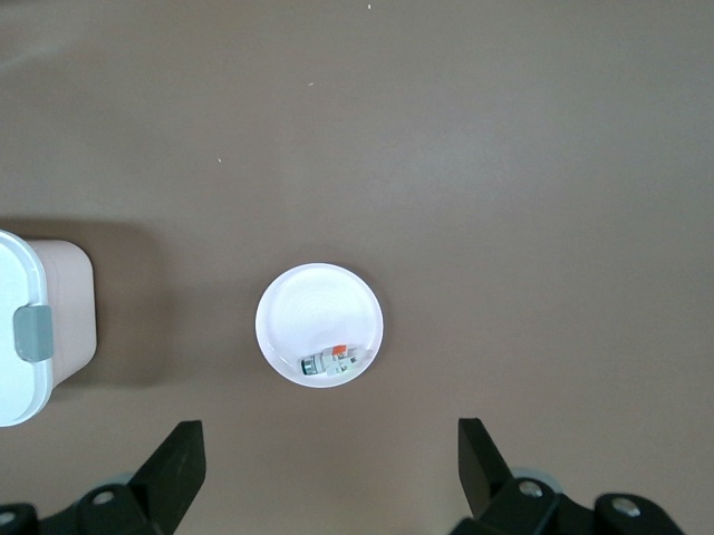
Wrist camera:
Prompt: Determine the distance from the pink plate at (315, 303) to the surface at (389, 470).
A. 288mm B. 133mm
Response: A

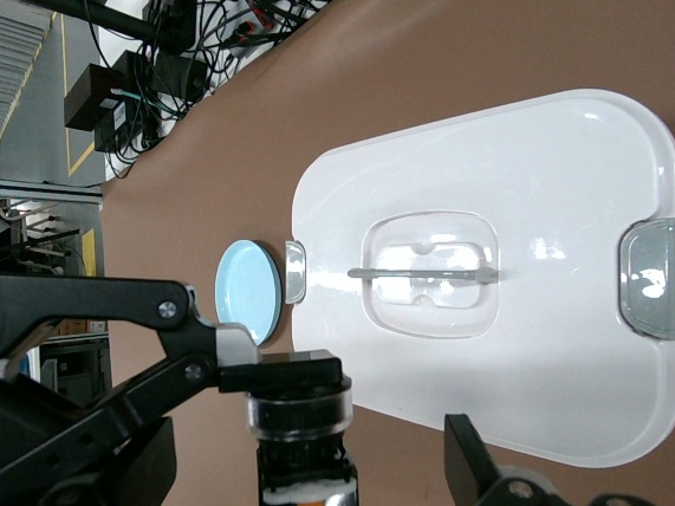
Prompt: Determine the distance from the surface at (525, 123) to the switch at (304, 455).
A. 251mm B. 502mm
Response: A

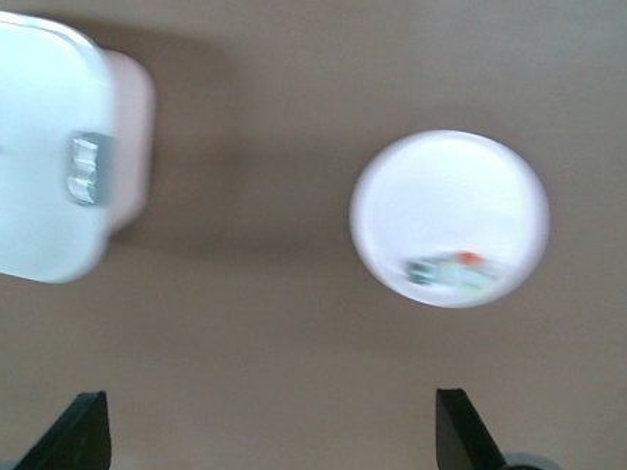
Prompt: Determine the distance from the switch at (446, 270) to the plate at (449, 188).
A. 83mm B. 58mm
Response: A

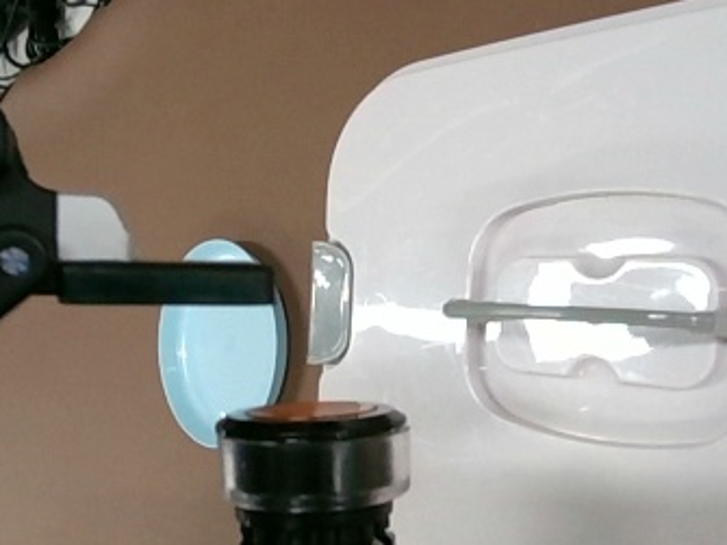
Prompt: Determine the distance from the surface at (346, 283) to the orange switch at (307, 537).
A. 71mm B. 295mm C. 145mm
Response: B

